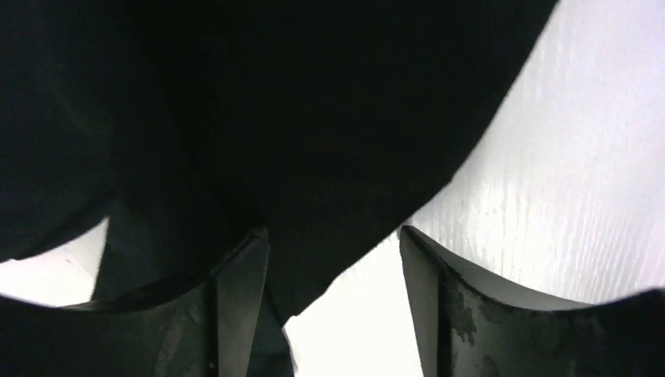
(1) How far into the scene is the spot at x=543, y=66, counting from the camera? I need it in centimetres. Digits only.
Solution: 11.1
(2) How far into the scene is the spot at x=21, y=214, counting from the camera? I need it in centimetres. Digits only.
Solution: 15.0
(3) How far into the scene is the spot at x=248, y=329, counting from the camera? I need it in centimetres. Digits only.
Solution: 11.8
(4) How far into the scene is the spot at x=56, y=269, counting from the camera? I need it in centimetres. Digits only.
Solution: 17.1
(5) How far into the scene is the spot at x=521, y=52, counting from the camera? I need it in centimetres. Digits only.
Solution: 10.7
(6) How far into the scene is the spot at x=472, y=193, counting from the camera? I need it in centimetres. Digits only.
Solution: 14.0
